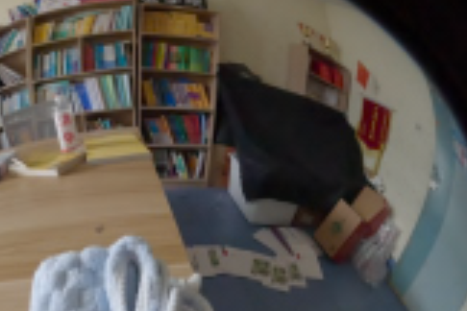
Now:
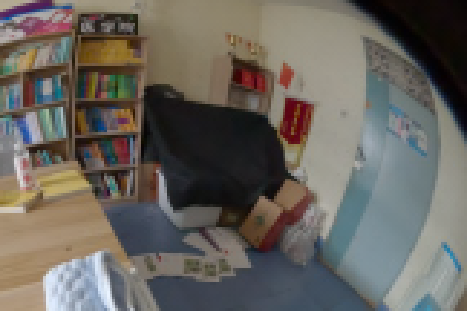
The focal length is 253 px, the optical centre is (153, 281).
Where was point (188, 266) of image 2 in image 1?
[256, 267]
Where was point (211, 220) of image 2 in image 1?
[286, 218]
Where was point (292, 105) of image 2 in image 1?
[370, 107]
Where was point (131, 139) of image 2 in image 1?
[203, 117]
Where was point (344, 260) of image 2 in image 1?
[411, 288]
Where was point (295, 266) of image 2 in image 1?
[365, 286]
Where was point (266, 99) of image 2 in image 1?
[344, 96]
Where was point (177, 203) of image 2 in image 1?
[250, 193]
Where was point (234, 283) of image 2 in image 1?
[303, 295]
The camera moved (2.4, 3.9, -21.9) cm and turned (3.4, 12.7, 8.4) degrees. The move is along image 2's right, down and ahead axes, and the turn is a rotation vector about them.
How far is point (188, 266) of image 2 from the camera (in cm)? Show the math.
Match in image 1: (256, 267)
Lens distortion: too large to triangulate
Estimated depth ≈ 170.4 cm
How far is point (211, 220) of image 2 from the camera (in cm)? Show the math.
Match in image 1: (286, 218)
Lens distortion: too large to triangulate
Estimated depth ≈ 207.5 cm
